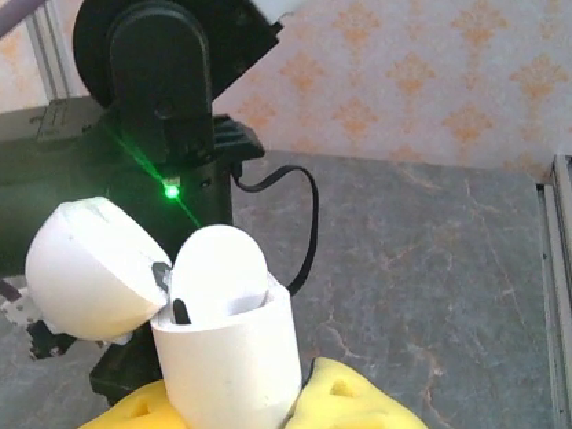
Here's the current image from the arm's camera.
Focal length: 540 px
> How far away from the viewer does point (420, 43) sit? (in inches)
That's 26.3 in.
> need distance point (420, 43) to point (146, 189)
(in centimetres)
They're about 54.3 cm apart.
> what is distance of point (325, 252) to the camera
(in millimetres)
Somewhere near 544 mm.
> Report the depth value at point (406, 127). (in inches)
28.6 in from the camera.
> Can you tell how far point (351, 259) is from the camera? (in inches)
Approximately 21.0 in.
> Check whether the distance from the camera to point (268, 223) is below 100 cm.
Yes
